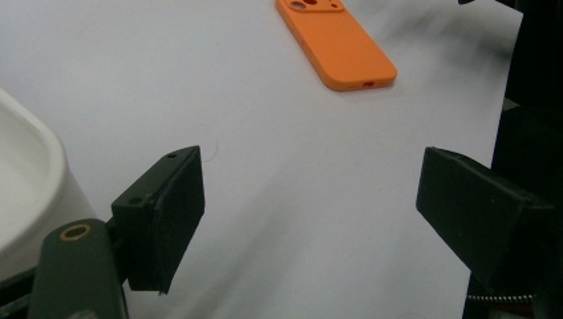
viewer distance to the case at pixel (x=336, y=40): 27.9 centimeters
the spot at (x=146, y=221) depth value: 6.6 centimeters
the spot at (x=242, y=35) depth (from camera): 27.4 centimeters
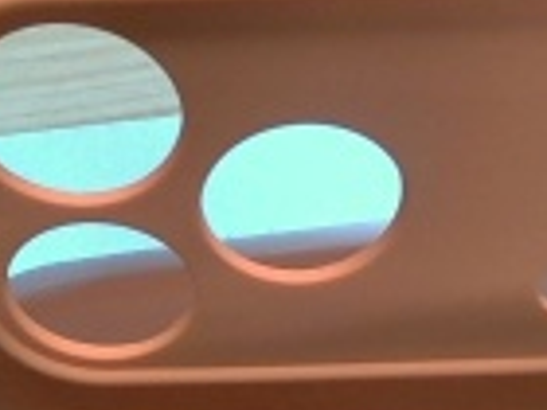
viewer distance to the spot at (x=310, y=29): 6.0 centimeters
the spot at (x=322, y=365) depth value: 8.0 centimeters
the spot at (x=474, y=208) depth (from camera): 7.1 centimeters
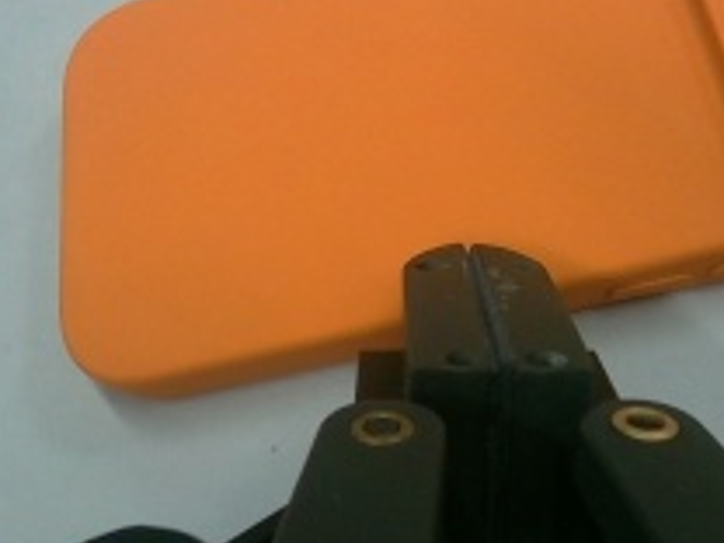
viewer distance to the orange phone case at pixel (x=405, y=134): 10.7 centimeters
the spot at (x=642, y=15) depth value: 11.4 centimeters
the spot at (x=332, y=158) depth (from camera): 10.8 centimeters
